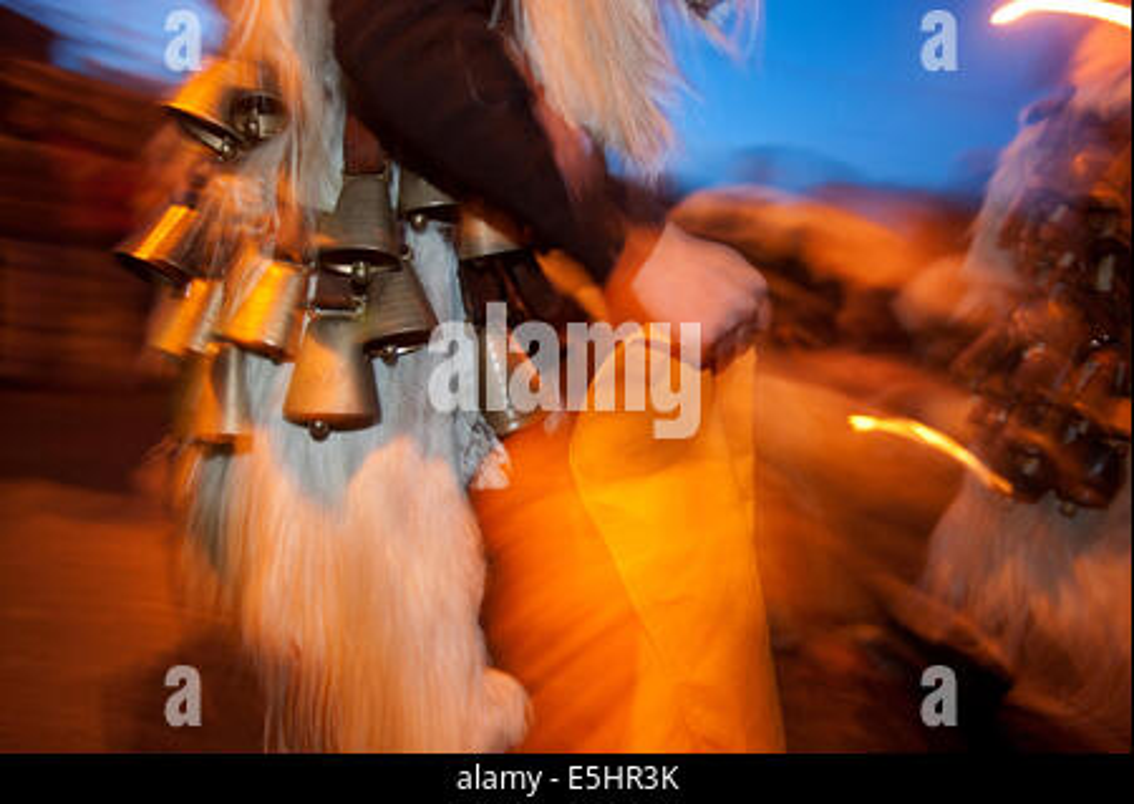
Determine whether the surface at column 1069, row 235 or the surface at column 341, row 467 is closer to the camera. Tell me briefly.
The surface at column 341, row 467 is closest.

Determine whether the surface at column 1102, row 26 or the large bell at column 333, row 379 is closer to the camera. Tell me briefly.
The large bell at column 333, row 379 is closest.

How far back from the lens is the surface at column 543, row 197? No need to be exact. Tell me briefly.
I'd say 0.83 m.

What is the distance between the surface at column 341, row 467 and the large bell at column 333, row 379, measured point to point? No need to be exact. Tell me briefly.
roughly 0.08 m

